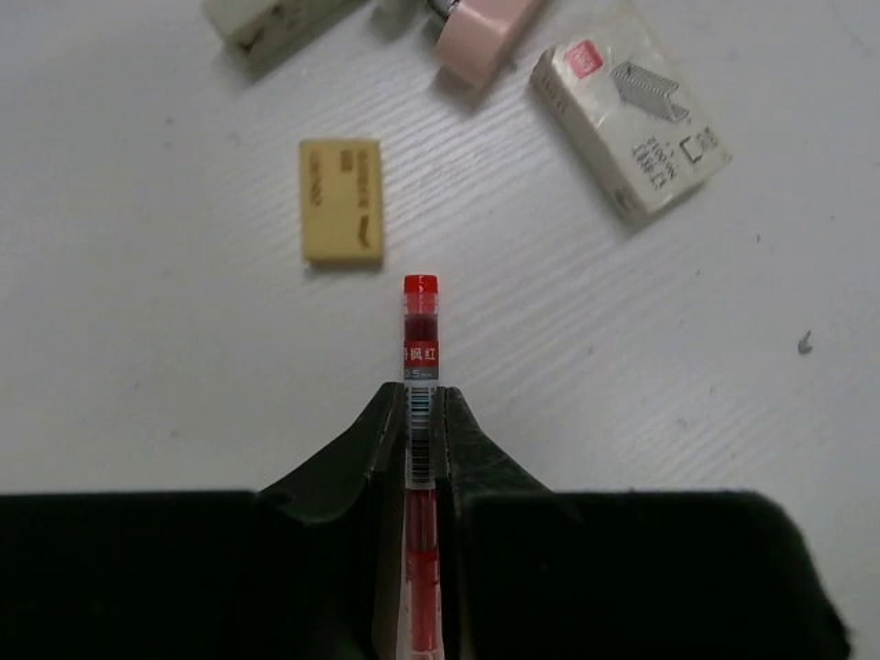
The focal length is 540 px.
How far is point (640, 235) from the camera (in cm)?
16.3
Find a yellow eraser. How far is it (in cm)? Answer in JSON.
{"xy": [340, 171], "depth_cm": 14.4}
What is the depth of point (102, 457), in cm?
15.3
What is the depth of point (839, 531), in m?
0.168
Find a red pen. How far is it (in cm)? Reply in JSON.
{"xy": [420, 288], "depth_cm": 14.8}
